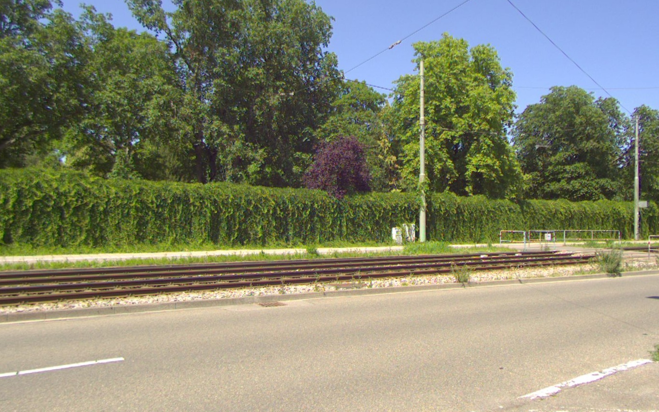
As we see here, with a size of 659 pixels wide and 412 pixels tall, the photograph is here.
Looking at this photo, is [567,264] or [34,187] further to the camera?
[34,187]

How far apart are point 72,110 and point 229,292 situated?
22187 millimetres

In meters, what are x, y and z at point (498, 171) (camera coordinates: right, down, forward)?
(11.57, -2.28, 33.21)

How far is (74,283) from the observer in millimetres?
10349

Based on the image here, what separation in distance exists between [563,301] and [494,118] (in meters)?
27.6

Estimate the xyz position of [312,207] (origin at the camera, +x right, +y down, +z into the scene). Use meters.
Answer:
(-0.88, 0.06, 24.61)

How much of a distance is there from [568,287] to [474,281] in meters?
2.01

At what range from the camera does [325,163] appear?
25.3m

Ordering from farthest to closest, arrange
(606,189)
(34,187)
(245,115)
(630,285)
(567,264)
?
(606,189), (245,115), (34,187), (567,264), (630,285)

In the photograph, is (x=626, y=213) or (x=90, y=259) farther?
(x=626, y=213)

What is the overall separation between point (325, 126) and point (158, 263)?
1625 centimetres

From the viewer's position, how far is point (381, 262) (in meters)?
17.0

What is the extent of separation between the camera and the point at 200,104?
26.6 m

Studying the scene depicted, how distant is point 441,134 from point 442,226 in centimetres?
942

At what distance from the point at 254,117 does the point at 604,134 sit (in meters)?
32.8

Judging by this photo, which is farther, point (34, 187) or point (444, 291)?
point (34, 187)

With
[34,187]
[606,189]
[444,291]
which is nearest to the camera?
[444,291]

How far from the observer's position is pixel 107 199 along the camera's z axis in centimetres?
1899

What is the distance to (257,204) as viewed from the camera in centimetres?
2277

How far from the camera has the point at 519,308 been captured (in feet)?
26.9

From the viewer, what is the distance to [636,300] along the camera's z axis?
9.19 meters

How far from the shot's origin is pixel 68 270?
12.9 meters

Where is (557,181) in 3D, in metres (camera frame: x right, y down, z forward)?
(21.75, -2.30, 46.62)
